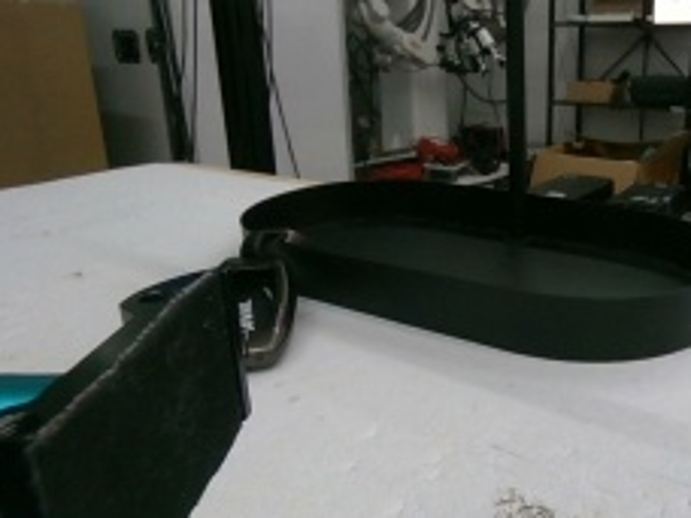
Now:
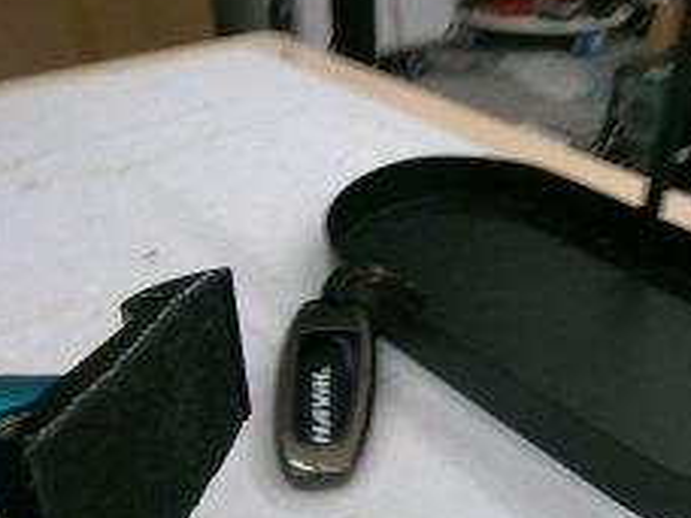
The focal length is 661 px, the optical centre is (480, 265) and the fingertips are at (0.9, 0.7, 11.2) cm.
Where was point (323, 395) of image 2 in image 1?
[247, 313]
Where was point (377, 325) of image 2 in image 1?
[293, 280]
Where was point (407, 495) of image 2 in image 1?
[328, 368]
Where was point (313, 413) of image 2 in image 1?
[240, 320]
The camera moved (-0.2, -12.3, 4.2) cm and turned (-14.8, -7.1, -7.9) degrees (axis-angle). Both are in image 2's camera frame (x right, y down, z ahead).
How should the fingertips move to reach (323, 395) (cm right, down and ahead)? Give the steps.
In image 1: (247, 313)
Lens distortion: small
Corrected for the turn = (247, 313) rotated by (14.8, 7.1, 7.9) degrees = (340, 116)
Disparity in y = 116 - 395 = -279 px
Pixels from centre = 116 - 265 = -149 px
Depth = (focal length · move down - pixels from centre · move ahead) / disparity = (661 · (-12.3) - (-149) · 4.2) / (-279) = (-8130.3 - (-625.8)) / (-279) = -7504.5 / (-279) = 26.9 cm
Right of the camera = (x - centre x) · depth / focal length = (323 - 480) · 26.9 / 661 = -6.4 cm
Down from the camera = (y - centre y) · depth / focal length = (395 - 265) · 26.9 / 661 = 5.3 cm
Offset = (right, down, depth) - fingertips = (-6.4, 5.3, 26.9) - (0.9, 0.7, 11.2) = (-7.3, 4.6, 15.7) cm
Between the fingers? no
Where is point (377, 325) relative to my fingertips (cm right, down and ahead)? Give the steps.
In image 1: (293, 280)
Lens distortion: small
Corrected for the turn = (293, 280) rotated by (14.8, 7.1, 7.9) degrees = (386, 88)
Disparity in y = 88 - 325 = -237 px
Pixels from centre = 88 - 265 = -177 px
Depth = (focal length · move down - pixels from centre · move ahead) / disparity = (661 · (-12.3) - (-177) · 4.2) / (-237) = (-8130.3 - (-743.4)) / (-237) = -7386.9 / (-237) = 31.2 cm
Right of the camera = (x - centre x) · depth / focal length = (377 - 480) · 31.2 / 661 = -4.9 cm
Down from the camera = (y - centre y) · depth / focal length = (325 - 265) · 31.2 / 661 = 2.8 cm
Offset = (right, down, depth) - fingertips = (-4.9, 2.8, 31.2) - (0.9, 0.7, 11.2) = (-5.8, 2.1, 20.0) cm
Between the fingers? no
